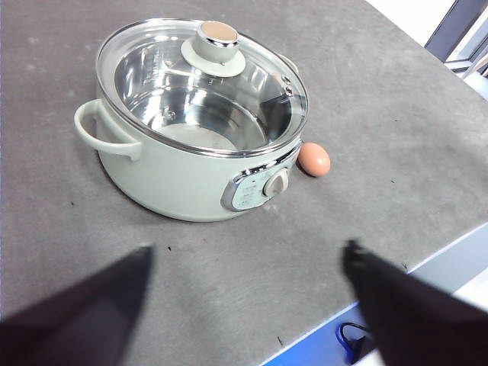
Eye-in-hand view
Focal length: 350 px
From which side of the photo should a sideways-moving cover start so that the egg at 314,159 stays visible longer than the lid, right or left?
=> left
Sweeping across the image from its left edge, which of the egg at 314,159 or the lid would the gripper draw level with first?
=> the lid
